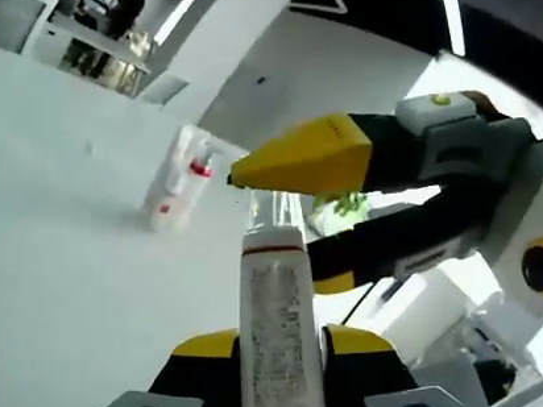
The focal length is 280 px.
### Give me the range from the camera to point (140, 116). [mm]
904

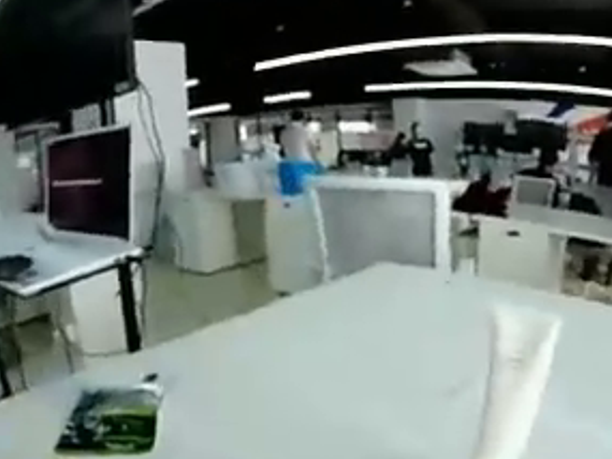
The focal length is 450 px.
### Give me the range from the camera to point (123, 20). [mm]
603

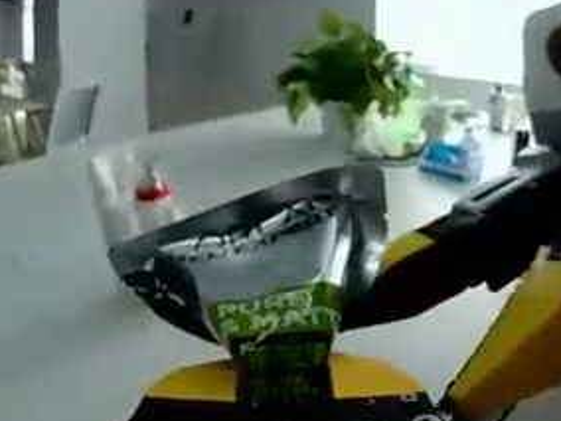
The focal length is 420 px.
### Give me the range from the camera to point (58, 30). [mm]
2340

